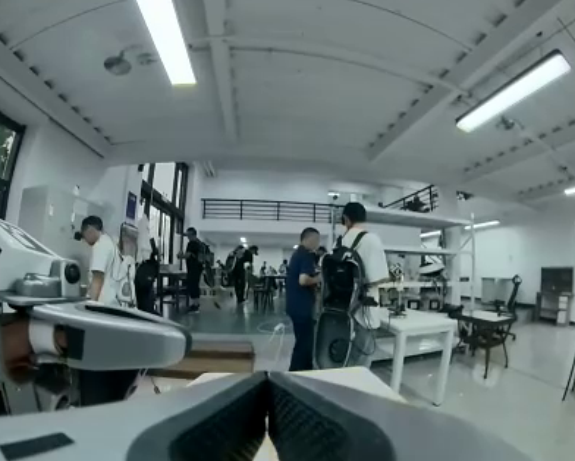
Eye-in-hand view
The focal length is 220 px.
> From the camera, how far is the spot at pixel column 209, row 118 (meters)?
2.46
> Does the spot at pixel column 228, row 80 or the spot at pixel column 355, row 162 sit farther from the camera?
spot at pixel column 355, row 162
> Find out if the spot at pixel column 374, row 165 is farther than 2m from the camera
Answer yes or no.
Yes.
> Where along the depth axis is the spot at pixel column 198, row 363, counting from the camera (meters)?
2.09
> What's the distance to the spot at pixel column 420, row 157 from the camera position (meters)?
3.22
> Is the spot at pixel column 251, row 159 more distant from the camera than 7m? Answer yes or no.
No.
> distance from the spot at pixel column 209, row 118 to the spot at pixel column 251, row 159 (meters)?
0.78
